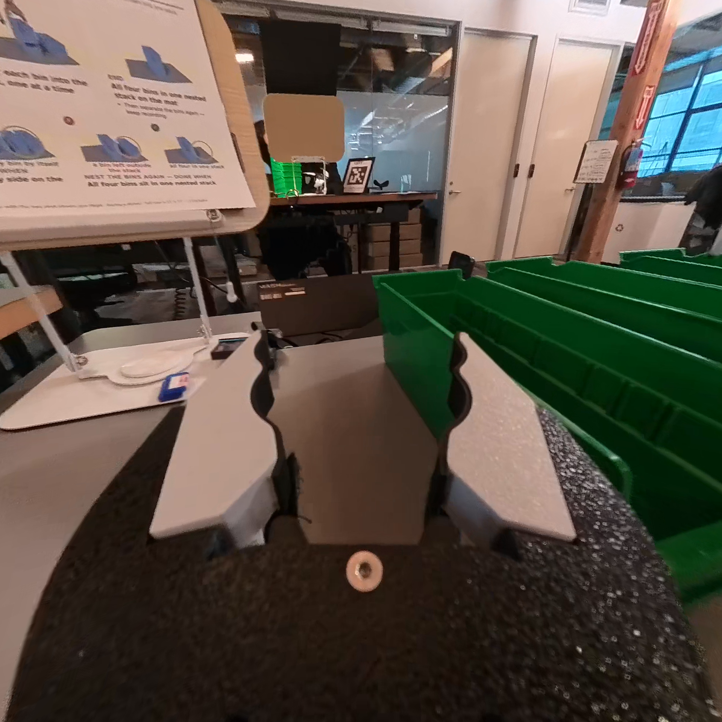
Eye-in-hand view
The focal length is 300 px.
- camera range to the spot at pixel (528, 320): 0.25 m
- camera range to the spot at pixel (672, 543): 0.12 m
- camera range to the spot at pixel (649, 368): 0.17 m
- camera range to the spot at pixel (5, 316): 0.35 m
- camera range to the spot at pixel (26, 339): 1.93 m
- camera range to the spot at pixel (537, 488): 0.07 m
